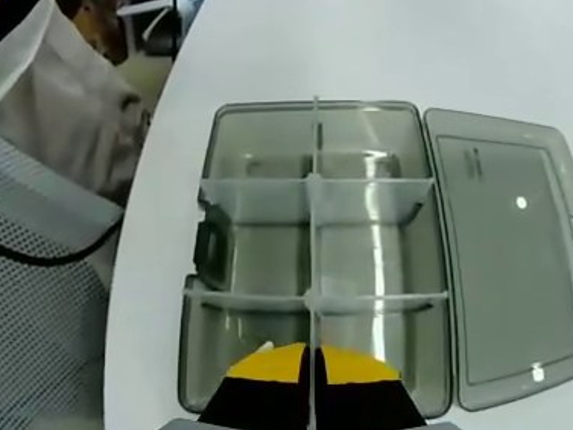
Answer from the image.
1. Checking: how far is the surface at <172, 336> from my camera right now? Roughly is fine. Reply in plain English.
Measured from the camera, the surface at <172, 336> is 174 mm away.
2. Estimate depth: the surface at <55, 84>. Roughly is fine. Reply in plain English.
From the lens, the surface at <55, 84> is about 192 mm away.
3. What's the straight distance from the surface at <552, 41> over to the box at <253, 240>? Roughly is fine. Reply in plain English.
Straight-line distance, the surface at <552, 41> to the box at <253, 240>: 404 mm.
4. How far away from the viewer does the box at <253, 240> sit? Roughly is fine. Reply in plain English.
The box at <253, 240> lies at roughly 189 mm from the camera.
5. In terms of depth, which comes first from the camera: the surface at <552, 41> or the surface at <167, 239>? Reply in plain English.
Measured from the camera, the closer of the surface at <552, 41> and the surface at <167, 239> is the surface at <167, 239>.
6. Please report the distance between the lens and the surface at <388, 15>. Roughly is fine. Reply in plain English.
The surface at <388, 15> lies at roughly 269 mm from the camera.
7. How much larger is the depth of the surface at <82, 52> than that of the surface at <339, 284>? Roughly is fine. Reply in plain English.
The additional distance from the camera to the surface at <82, 52>, beyond the surface at <339, 284>, is 62 mm.
